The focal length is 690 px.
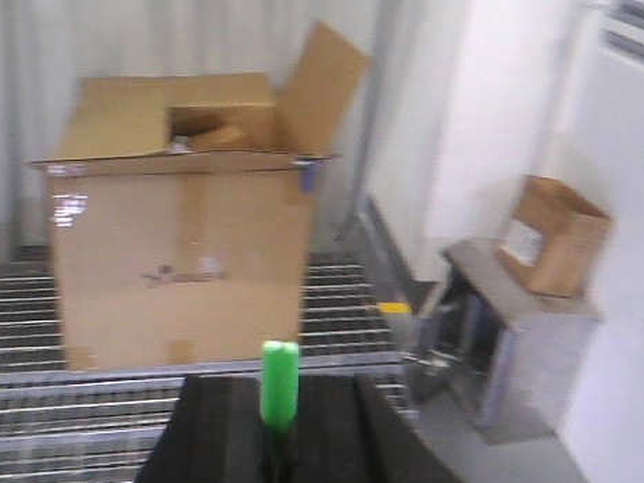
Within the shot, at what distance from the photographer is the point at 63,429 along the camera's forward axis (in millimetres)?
1330

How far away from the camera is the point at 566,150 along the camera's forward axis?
1.644 metres

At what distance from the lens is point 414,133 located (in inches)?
74.96

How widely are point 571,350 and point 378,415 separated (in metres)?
1.545

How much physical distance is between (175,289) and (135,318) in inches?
4.11

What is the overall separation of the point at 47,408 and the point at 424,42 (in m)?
1.244

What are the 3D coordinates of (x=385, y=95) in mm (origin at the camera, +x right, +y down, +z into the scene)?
(165, -386, 1822)

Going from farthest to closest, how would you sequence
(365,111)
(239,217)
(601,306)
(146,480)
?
1. (365,111)
2. (601,306)
3. (239,217)
4. (146,480)

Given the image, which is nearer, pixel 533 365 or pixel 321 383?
pixel 321 383

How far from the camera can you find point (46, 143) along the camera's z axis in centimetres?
181.0

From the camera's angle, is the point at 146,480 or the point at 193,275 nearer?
the point at 146,480

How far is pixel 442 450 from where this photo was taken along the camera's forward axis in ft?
5.190

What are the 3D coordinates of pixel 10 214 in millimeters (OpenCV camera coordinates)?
(-863, -75, 1852)

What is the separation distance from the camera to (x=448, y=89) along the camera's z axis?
176.7 cm

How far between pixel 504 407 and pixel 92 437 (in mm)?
901

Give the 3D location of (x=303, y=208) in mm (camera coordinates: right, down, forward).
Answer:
(-37, -63, 1328)

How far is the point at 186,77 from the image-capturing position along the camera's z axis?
176.7 centimetres

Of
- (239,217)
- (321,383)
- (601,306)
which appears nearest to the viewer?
(321,383)

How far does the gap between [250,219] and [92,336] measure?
0.402 metres

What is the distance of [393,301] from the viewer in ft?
6.805

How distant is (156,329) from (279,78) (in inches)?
31.47

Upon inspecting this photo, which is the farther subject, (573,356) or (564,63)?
(564,63)

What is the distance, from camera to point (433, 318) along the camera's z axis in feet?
5.079
